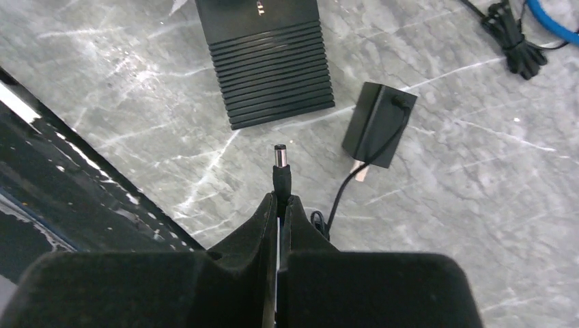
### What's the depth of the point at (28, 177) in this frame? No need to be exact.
Estimated at 0.20 m.

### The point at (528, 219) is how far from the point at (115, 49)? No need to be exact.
They're about 0.35 m apart.

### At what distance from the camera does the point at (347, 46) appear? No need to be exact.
Estimated at 0.20 m.

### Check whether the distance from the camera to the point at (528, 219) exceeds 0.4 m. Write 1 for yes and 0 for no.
0

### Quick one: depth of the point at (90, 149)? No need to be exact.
It's 0.20 m away.

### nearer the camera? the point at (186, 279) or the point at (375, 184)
It looks like the point at (186, 279) is nearer.

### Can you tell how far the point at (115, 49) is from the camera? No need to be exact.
About 0.19 m from the camera.

